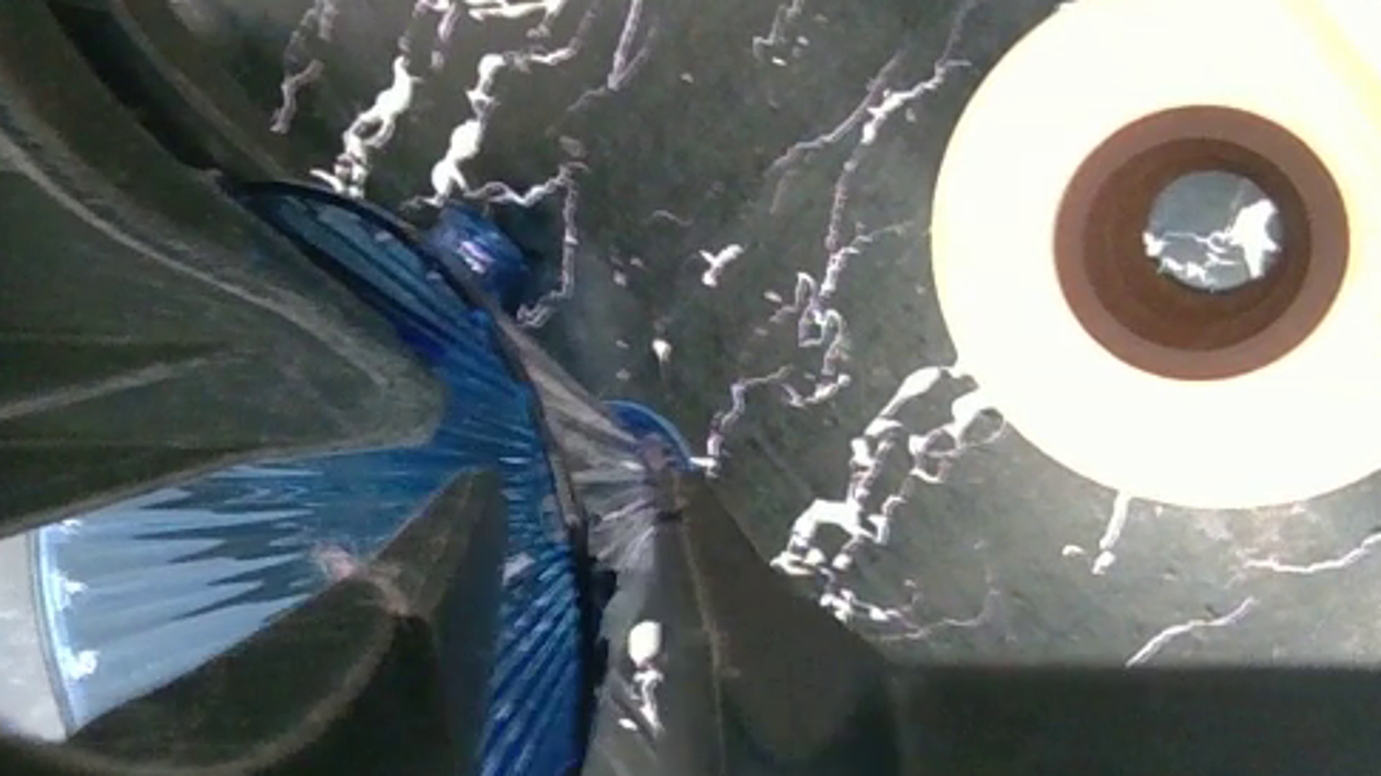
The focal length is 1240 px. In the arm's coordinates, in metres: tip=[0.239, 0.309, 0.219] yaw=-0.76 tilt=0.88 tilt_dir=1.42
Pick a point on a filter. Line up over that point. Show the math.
Filter: at (177, 569)
Where the gripper would land: (1014, 305)
Gap right in the image: about -0.059 m
Gap up in the image: about -0.018 m
Image right, in the arm's axes = (cos(yaw), sin(yaw)) = (cos(-0.76), sin(-0.76)) = (0.725, -0.689)
Image up, in the arm's axes = (-sin(yaw), cos(yaw)) = (0.689, 0.725)
Move = gap right * image right + gap up * image up = -0.059 * (0.725, -0.689) + (-0.018) * (0.689, 0.725) = (-0.055, 0.028) m
Target = tip + move = (0.239, 0.309) + (-0.055, 0.028) = (0.184, 0.337) m
Length of the move = sqrt((-0.055)^2 + 0.028^2) = 0.062 m
Already lined up (within 0.02 m)? 0.062 >= 0.02, so no
